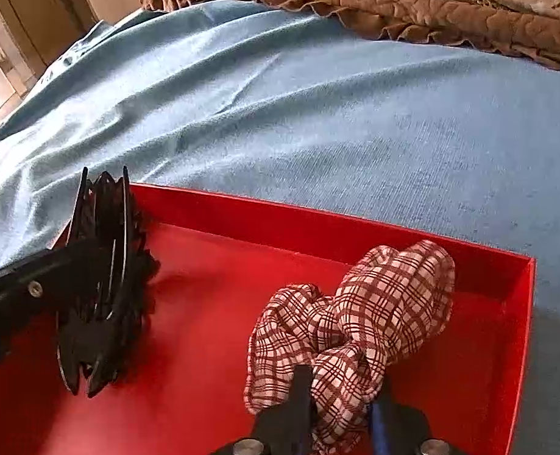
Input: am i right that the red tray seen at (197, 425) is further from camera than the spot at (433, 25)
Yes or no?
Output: no
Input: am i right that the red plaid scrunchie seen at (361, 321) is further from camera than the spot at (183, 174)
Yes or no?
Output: no
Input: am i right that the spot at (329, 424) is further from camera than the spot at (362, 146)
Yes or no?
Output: no
